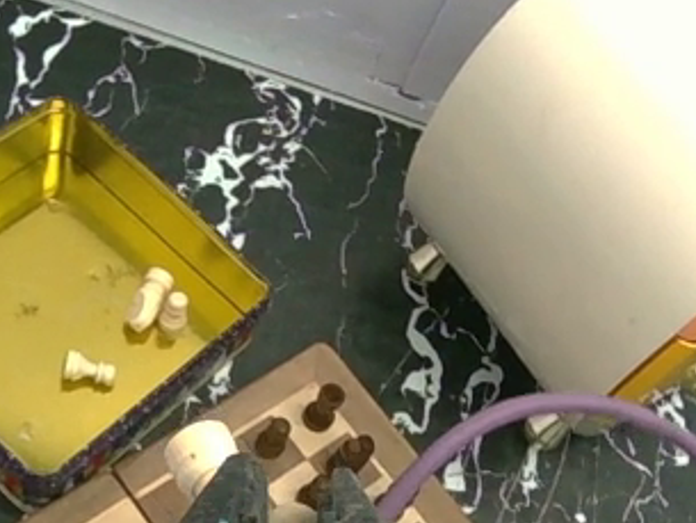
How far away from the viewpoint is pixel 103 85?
648 mm

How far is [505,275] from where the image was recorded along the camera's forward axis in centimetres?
51.2

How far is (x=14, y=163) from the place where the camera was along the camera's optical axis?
566 millimetres

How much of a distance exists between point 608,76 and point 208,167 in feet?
0.905

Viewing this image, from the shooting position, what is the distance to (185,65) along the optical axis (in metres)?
0.678

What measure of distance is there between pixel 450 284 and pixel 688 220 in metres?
0.229

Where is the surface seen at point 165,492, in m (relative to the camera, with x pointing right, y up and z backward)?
(-0.091, -0.115, -0.481)

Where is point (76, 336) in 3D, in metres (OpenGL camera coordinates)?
(-0.150, -0.042, -0.537)

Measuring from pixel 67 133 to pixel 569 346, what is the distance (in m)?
0.308

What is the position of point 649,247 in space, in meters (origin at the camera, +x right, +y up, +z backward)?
(0.130, 0.005, -0.438)

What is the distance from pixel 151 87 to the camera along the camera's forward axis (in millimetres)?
658

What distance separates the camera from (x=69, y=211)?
58.2cm

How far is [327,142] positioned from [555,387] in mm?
246

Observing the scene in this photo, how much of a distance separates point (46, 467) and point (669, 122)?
339 mm

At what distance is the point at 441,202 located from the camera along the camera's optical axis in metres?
0.536

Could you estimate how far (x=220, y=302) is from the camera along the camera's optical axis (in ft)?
1.830

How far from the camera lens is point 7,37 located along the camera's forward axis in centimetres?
64.5

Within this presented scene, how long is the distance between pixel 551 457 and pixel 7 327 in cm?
32.3
